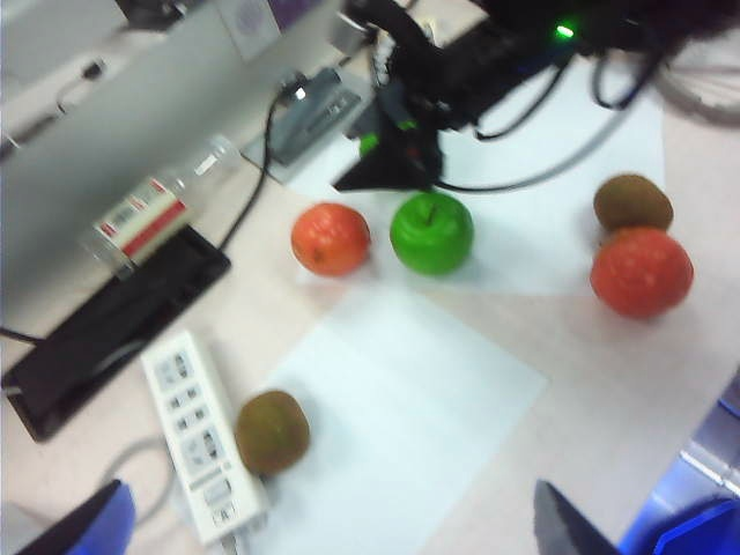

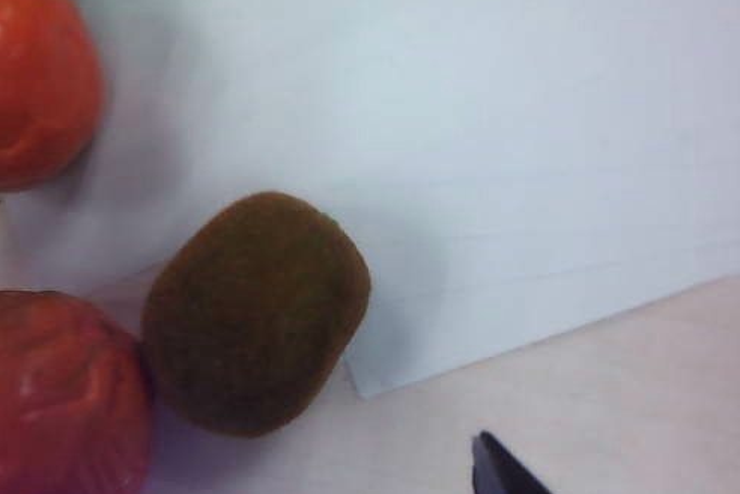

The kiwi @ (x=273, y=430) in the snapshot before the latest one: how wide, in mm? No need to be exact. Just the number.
61
